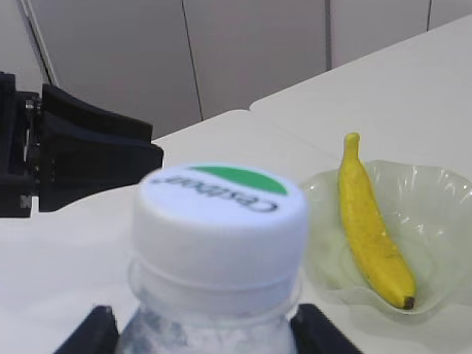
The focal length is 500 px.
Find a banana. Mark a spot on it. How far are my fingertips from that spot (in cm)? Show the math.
Where the fingertips would meet: pixel (201, 318), depth: about 12.1 cm
Banana: pixel (382, 263), depth: about 47.3 cm
Forward = object depth - fingertip depth = 47.3 - 12.1 = 35.2 cm
Right of the fingertips: about 16.5 cm
Down from the fingertips: about 2.2 cm
Straight-line distance = sqrt(forward^2 + right^2 + down^2) = sqrt(35.2^2 + 16.5^2 + 2.2^2) = 38.9 cm
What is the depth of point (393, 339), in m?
0.450
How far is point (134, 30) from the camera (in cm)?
144.4
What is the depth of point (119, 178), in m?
0.349
